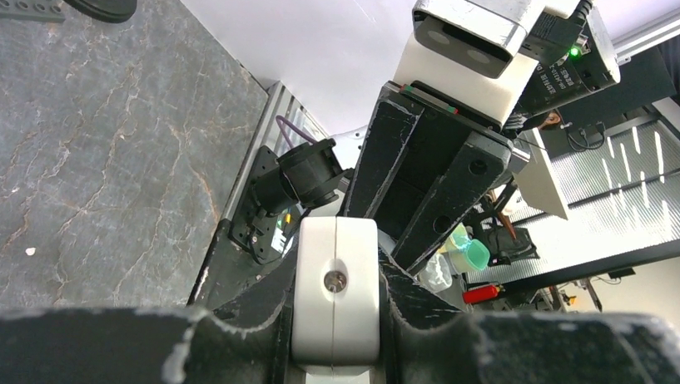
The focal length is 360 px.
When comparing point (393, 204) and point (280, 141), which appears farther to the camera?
point (280, 141)

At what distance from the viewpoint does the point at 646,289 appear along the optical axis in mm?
2997

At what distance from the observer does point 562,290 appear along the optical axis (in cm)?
326.9

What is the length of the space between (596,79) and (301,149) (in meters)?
0.348

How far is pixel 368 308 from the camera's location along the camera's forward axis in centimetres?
8.4

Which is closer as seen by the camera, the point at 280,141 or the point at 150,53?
the point at 150,53

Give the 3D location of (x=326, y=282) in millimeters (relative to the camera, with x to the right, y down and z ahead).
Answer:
(-3, 23, 89)

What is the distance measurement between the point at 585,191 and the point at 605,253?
2.249 ft

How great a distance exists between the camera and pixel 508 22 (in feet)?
0.412

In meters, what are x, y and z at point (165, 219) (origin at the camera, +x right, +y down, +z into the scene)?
(-0.203, 0.031, 0.416)

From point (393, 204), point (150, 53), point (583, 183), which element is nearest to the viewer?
point (393, 204)

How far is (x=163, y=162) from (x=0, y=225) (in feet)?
0.575

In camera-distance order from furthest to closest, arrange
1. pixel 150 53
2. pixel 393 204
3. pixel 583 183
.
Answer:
1. pixel 583 183
2. pixel 150 53
3. pixel 393 204

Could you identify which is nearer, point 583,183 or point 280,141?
point 280,141

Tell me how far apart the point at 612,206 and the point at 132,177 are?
13.709ft

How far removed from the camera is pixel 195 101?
1.737 feet

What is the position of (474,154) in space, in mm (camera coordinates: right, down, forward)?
(60, -17, 161)

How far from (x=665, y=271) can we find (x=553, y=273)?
85.4cm

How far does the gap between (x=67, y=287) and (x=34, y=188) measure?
93mm

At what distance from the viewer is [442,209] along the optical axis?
6.84 inches

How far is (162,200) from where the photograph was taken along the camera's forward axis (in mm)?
422

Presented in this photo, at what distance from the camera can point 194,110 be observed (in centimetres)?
52.2

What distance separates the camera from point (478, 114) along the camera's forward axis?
17.1 centimetres
